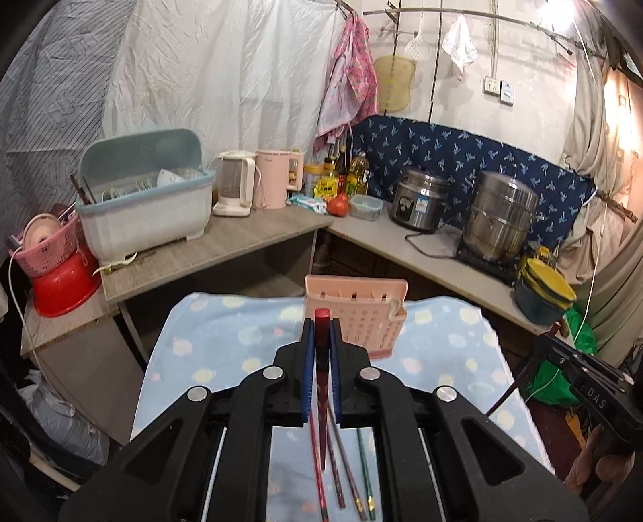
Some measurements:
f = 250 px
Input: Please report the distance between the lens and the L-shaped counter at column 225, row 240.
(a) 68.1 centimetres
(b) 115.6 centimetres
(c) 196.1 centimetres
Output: (a) 68.1 centimetres
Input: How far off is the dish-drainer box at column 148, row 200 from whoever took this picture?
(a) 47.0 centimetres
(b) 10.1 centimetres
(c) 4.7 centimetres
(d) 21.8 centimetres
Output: (a) 47.0 centimetres
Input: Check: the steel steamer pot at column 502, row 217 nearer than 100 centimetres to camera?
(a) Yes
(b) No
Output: (a) Yes
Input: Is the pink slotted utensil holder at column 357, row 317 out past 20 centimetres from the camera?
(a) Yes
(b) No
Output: (a) Yes
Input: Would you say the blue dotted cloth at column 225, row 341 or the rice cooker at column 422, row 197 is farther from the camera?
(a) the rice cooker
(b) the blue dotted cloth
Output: (a) the rice cooker
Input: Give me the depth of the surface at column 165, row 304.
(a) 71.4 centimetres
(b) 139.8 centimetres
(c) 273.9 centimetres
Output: (a) 71.4 centimetres
